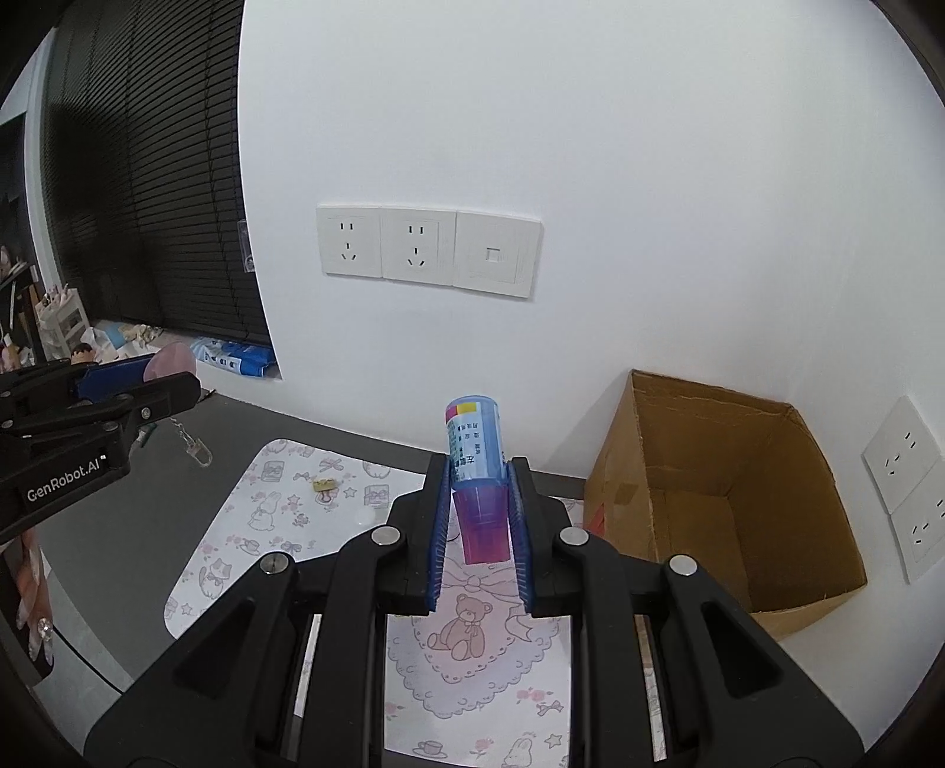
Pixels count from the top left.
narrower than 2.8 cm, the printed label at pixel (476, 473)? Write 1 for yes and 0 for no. 1
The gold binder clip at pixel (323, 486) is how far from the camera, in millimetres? ~497 mm
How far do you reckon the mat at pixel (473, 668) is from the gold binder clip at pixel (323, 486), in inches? ~13.1 in
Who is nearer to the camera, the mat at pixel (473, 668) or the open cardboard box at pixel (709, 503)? the mat
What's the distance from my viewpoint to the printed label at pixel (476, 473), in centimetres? ~11.6 cm
